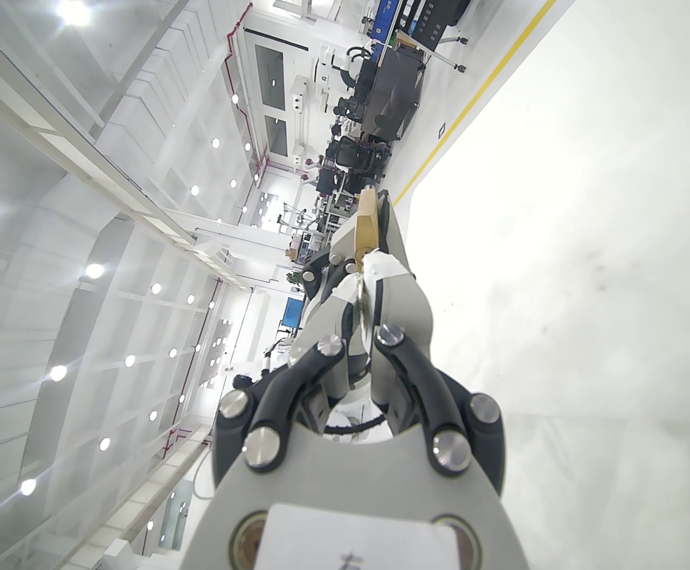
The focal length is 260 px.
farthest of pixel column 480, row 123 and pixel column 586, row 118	pixel column 480, row 123
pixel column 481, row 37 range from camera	1965 millimetres
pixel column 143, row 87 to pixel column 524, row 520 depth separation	2674 millimetres
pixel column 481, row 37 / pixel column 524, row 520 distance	2850 millimetres
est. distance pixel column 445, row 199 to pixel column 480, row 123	140 millimetres
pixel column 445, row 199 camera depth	515 millimetres
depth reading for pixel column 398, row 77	3286 millimetres
